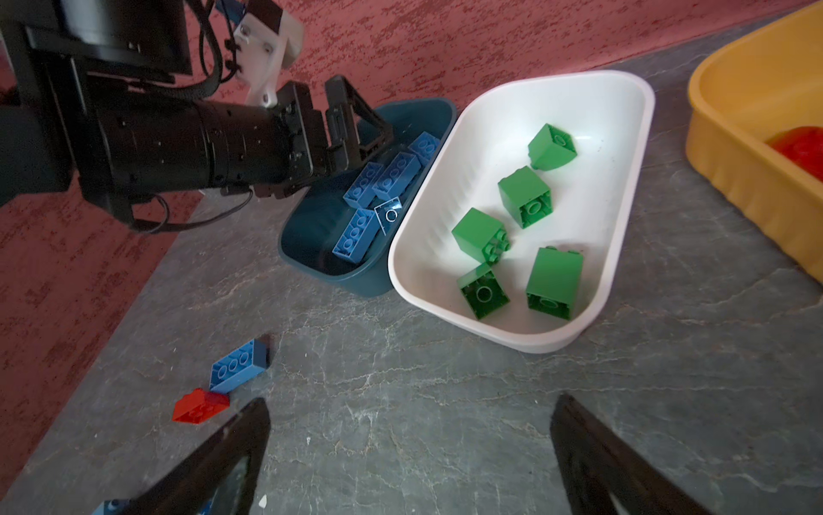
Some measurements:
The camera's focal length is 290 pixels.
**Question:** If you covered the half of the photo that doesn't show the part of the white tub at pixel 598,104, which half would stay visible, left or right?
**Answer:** right

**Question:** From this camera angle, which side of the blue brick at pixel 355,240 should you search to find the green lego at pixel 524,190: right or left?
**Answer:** right

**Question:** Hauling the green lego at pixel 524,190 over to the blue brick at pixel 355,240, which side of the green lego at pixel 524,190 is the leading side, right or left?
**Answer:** left

